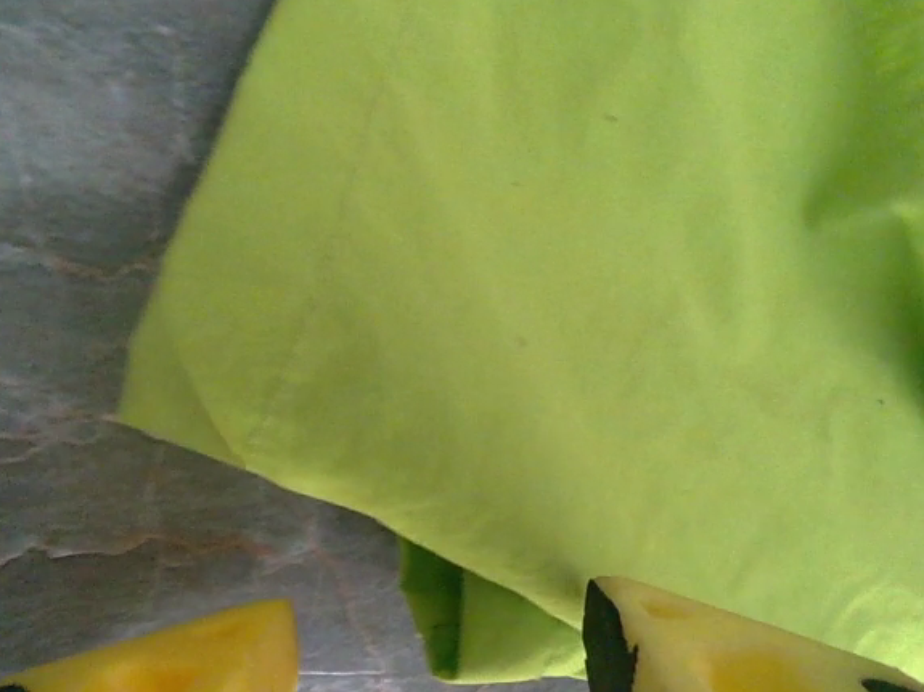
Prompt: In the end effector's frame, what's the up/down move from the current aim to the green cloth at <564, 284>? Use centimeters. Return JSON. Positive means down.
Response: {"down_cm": -3.3}

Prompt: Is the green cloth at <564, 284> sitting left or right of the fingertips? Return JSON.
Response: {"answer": "right"}

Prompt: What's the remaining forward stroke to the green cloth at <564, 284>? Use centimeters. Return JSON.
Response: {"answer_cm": 5.7}

